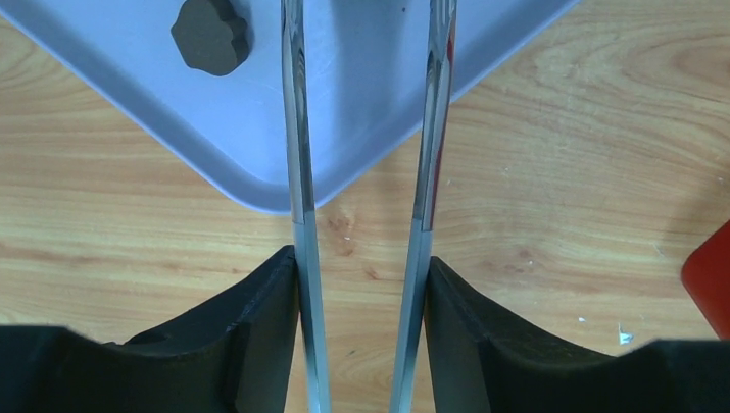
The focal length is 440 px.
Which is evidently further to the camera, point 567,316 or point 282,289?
point 567,316

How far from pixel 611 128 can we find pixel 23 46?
248 mm

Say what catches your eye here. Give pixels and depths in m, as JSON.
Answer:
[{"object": "lavender tray", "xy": [373, 88], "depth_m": 0.175}]

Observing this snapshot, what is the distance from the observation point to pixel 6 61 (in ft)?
0.622

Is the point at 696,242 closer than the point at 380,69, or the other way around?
the point at 380,69

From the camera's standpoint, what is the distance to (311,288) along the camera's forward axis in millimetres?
139

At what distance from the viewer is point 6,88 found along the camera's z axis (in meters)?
0.197

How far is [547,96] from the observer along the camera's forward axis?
0.566ft

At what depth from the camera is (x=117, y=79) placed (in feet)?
0.597

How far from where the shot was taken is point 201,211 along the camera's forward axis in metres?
0.226

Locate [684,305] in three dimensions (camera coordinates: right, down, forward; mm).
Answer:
(164, 51, 225)

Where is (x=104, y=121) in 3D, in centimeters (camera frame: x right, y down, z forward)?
(-12.0, -3.9, 20.1)

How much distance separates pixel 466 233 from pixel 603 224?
63 mm

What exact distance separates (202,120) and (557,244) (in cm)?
17.5

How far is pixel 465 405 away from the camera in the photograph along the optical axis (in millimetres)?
85

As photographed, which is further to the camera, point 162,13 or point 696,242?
point 696,242

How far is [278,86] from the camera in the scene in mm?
180

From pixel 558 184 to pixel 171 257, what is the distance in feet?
0.674
